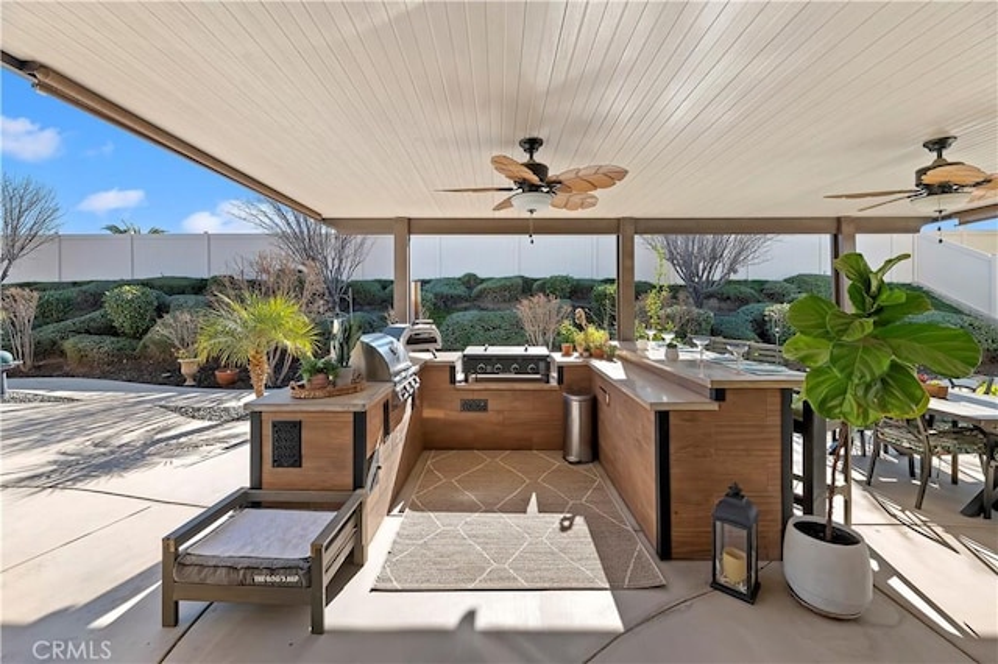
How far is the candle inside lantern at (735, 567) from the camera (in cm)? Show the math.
Edge pixels: (733, 547), (734, 586)
Actual span ≈ 20.0 cm
Apparent span = √((734 − 733)² + (586 − 547)²) = 39 px
Focal length ≈ 390 px
Depth = focal length × actual span / apparent span = 390 × 20.0 / 39 = 200.0 cm
